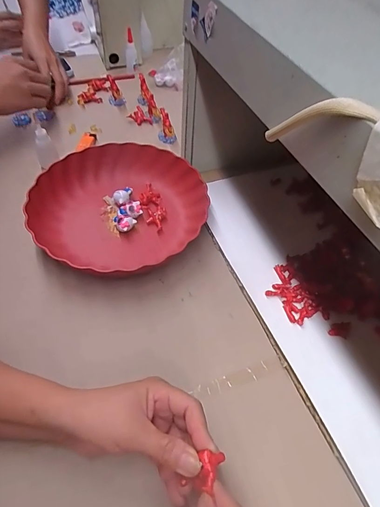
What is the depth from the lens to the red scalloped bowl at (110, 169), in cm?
50.7
